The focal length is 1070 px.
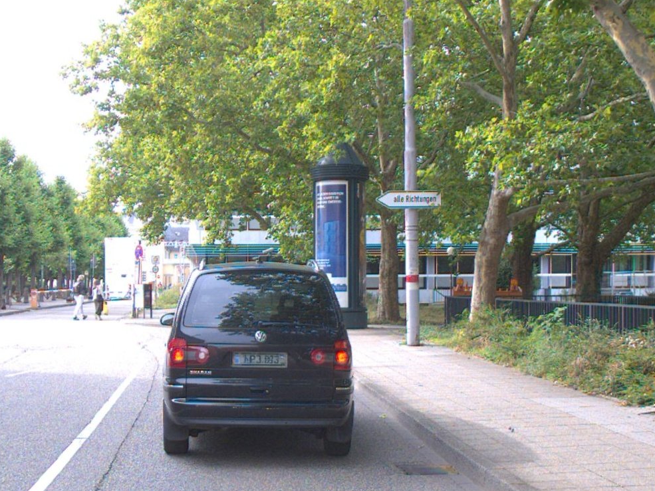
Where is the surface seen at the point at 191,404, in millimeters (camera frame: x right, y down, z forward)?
(-1144, 1270, 8926)

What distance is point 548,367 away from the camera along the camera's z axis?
15773 millimetres

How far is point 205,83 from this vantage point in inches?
1074

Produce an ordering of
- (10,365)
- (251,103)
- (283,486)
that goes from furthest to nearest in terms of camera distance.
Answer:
(251,103)
(10,365)
(283,486)

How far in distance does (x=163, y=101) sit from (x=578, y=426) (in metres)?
19.8

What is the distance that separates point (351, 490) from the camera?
8.33 meters

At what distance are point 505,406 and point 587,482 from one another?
14.5ft

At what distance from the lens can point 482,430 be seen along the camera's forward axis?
10.6 meters

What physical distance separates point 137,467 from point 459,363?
9839mm

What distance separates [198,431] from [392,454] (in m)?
2.12

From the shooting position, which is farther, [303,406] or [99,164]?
[99,164]

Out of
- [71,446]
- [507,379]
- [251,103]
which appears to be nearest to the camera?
[71,446]

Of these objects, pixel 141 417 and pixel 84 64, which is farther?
pixel 84 64

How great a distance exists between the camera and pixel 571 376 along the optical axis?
14.5m

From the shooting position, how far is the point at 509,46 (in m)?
21.8

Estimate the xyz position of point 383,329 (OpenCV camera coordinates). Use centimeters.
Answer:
(149, 218, 2910)

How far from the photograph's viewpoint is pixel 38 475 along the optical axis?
8.52 m

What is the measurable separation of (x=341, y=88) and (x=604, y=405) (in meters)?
13.5

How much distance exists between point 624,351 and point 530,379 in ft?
8.59

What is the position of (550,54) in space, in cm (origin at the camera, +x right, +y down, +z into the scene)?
(403, -331, 1994)

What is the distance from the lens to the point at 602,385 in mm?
13523

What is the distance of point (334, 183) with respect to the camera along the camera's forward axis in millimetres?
30235

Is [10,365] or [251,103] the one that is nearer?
[10,365]
